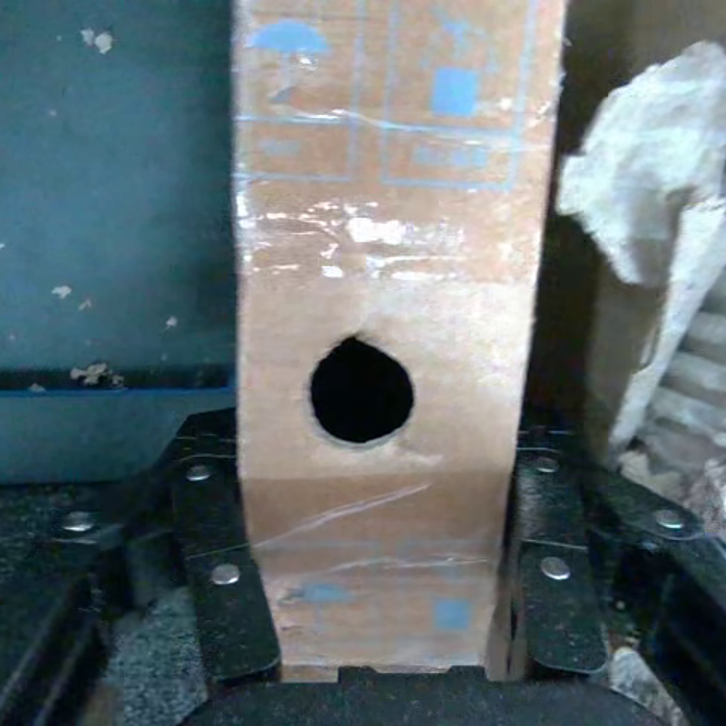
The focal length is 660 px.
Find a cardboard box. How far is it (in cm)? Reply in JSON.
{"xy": [398, 89], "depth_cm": 9.4}
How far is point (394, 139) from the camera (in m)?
0.095
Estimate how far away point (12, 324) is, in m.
0.221
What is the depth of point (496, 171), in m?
0.097
